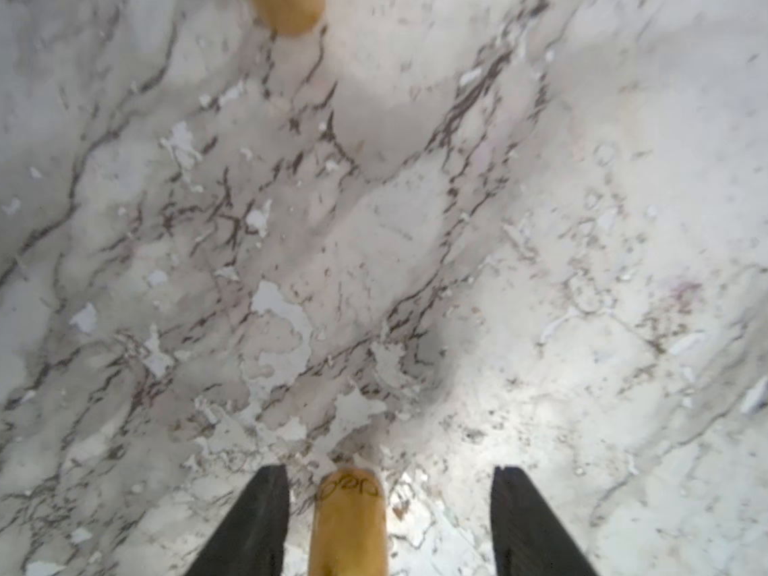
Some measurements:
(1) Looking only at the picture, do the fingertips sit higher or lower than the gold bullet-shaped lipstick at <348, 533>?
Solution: In the picture, the fingertips appear higher than the gold bullet-shaped lipstick at <348, 533>.
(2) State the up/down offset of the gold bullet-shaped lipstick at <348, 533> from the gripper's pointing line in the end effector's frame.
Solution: 1.5 centimetres down in the wrist view.
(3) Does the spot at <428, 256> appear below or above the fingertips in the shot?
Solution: The spot at <428, 256> appears above the fingertips in the shot.
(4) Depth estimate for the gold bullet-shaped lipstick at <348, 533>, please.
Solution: That's 10.1 centimetres.
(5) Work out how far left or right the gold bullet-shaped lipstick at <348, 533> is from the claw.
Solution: From here, 0.8 centimetres left.
